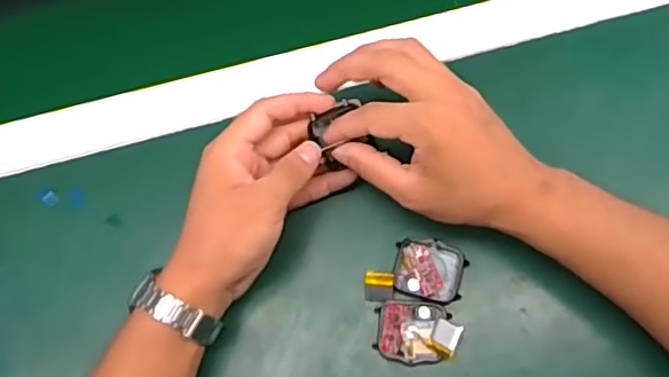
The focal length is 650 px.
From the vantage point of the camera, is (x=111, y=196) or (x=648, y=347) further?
(x=111, y=196)

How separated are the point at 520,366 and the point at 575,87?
0.697ft

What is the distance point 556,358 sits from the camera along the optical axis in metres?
0.411

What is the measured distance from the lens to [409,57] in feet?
1.255

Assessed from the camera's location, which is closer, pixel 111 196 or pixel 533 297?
pixel 533 297

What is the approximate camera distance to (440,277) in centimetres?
42.1

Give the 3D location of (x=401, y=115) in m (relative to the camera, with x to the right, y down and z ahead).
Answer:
(0.039, -0.042, 0.372)

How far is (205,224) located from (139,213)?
0.347ft

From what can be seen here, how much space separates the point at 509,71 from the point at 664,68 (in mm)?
115

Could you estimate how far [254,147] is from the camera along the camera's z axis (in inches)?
16.27

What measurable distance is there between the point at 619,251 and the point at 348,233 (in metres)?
0.174

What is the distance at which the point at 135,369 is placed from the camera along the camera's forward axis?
1.214 feet

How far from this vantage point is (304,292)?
1.439ft

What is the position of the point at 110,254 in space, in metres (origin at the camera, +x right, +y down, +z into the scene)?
(-0.153, 0.045, 0.455)

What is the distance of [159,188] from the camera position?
472mm

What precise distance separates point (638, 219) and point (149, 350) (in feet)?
0.943

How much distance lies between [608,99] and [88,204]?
1.270ft

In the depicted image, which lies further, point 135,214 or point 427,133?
point 135,214

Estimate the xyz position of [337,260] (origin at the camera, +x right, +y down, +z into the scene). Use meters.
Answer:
(0.002, 0.049, 0.443)

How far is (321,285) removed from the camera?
439mm

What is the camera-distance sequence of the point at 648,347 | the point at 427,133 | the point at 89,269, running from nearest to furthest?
the point at 427,133
the point at 648,347
the point at 89,269

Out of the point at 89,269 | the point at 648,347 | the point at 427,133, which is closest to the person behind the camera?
the point at 427,133

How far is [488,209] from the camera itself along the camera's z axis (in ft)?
1.236
